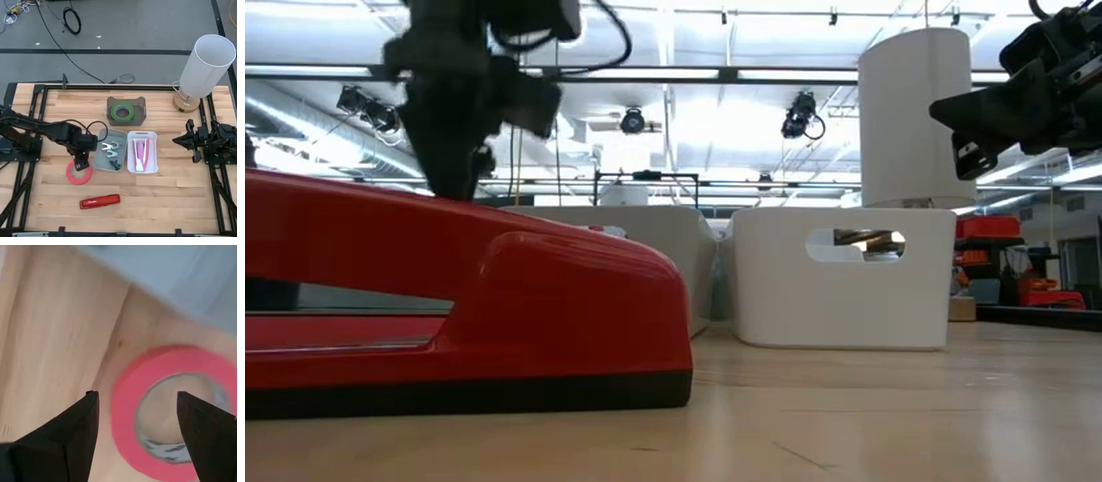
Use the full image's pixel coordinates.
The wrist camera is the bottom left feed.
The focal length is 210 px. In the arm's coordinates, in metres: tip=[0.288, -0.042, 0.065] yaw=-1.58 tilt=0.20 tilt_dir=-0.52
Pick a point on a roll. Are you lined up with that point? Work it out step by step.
Roll: pixel (128, 387)
Where the gripper would land: (128, 380)
Error right in the image ≈ 0.000 m
Error up in the image ≈ -0.005 m
Image right, in the arm's axes = (cos(yaw), sin(yaw)) = (cos(-1.58), sin(-1.58)) = (-0.009, -1.000)
Image up, in the arm's axes = (-sin(yaw), cos(yaw)) = (1.000, -0.009)
Move = error right * image right + error up * image up = 0.000 * (-0.009, -1.000) + (-0.005) * (1.000, -0.009) = (-0.005, 0.000) m
Goal = tip + move = (0.288, -0.042) + (-0.005, 0.000) = (0.283, -0.042) m
Distance to move = sqrt((-0.005)^2 + 0.000^2) = 0.005 m
Lined up (within 0.02 m)? 0.005 < 0.02, so yes
